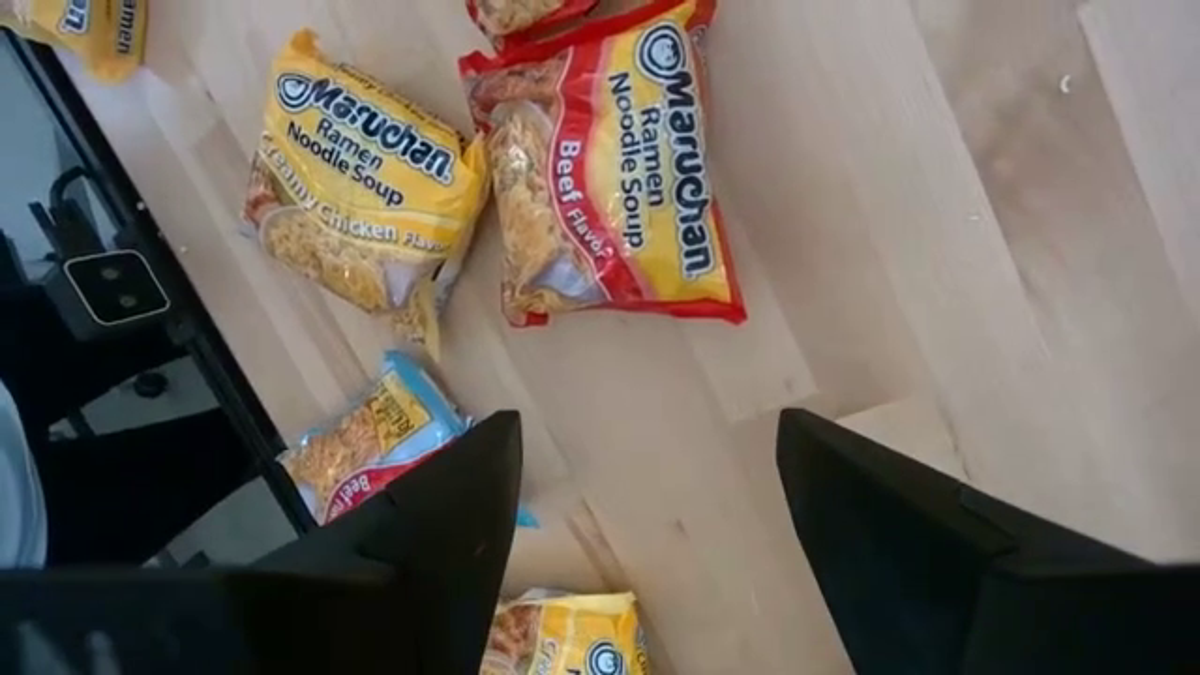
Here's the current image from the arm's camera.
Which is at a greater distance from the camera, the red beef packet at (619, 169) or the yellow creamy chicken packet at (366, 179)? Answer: yellow creamy chicken packet
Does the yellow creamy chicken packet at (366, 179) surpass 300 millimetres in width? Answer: No.
